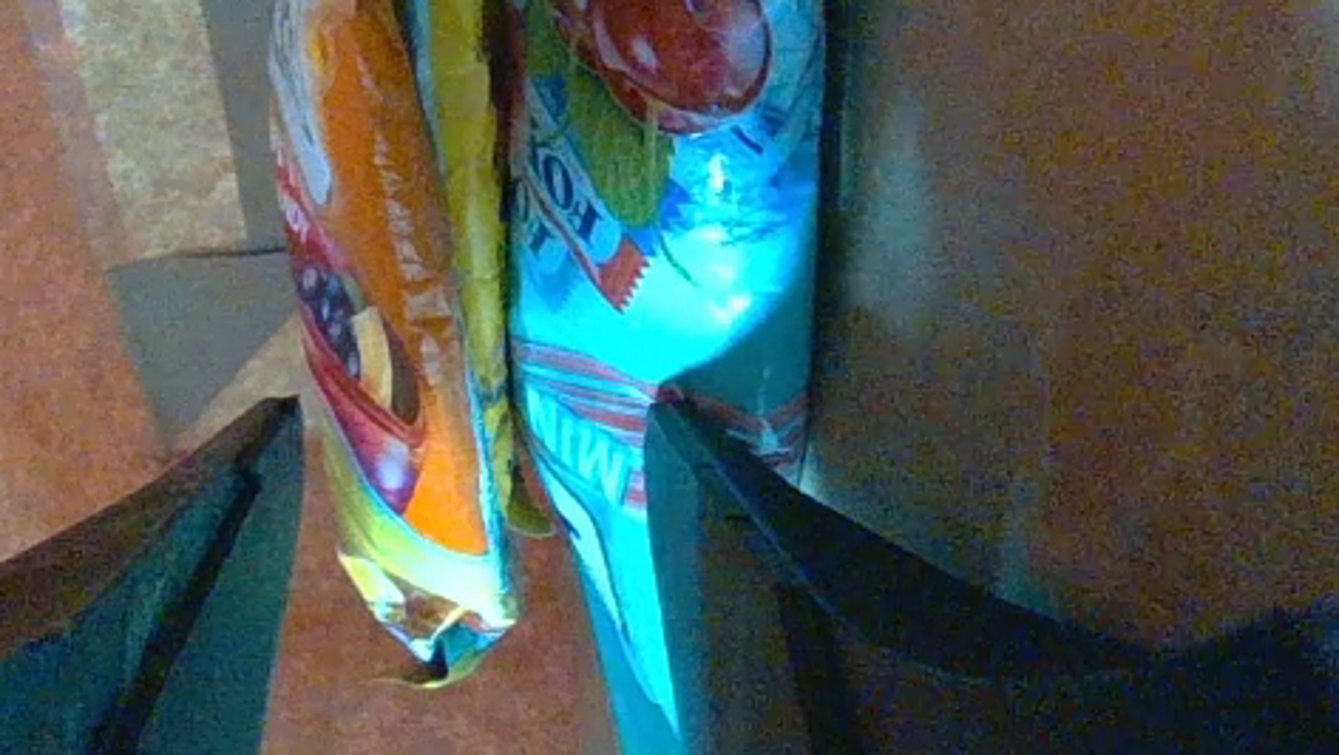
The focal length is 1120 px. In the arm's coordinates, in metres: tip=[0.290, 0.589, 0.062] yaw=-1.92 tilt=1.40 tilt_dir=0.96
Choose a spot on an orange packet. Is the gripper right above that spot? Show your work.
Orange packet: at (378, 154)
Where the gripper would land: (477, 427)
Gap right in the image ≈ -0.015 m
Gap up in the image ≈ 0.035 m
Image right, in the arm's axes = (cos(yaw), sin(yaw)) = (cos(-1.92), sin(-1.92)) = (-0.342, -0.940)
Image up, in the arm's axes = (-sin(yaw), cos(yaw)) = (0.940, -0.342)
Move = gap right · image right + gap up · image up = -0.015 · (-0.342, -0.940) + 0.035 · (0.940, -0.342) = (0.038, 0.002) m
Goal = tip + move = (0.290, 0.589) + (0.038, 0.002) = (0.328, 0.591) m
Length of the move = √(0.038² + 0.002²) = 0.038 m
Lined up (within 0.02 m)? 0.038 ≥ 0.02, so no
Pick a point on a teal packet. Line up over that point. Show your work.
Teal packet: at (690, 154)
Where the gripper would land: (477, 427)
Gap right in the image ≈ 0.015 m
Gap up in the image ≈ 0.049 m
Image right, in the arm's axes = (cos(yaw), sin(yaw)) = (cos(-1.92), sin(-1.92)) = (-0.342, -0.940)
Image up, in the arm's axes = (-sin(yaw), cos(yaw)) = (0.940, -0.342)
Move = gap right · image right + gap up · image up = 0.015 · (-0.342, -0.940) + 0.049 · (0.940, -0.342) = (0.041, -0.031) m
Goal = tip + move = (0.290, 0.589) + (0.041, -0.031) = (0.331, 0.558) m
Length of the move = √(0.041² + (-0.031)²) = 0.051 m
Lined up before moving (within 0.02 m)? 0.051 ≥ 0.02, so no
